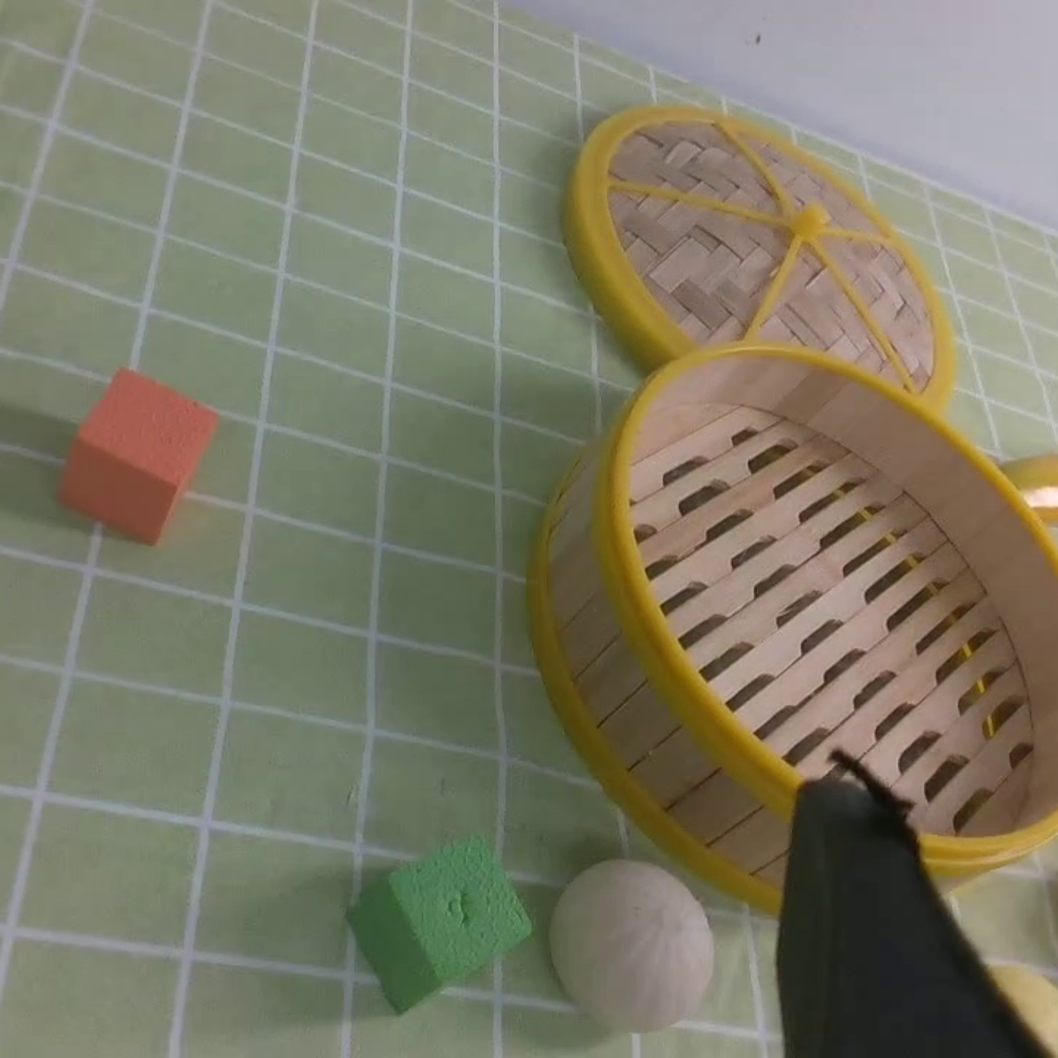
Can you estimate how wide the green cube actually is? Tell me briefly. 4.7 centimetres wide.
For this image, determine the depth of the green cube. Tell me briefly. Roughly 37.6 centimetres from the viewpoint.
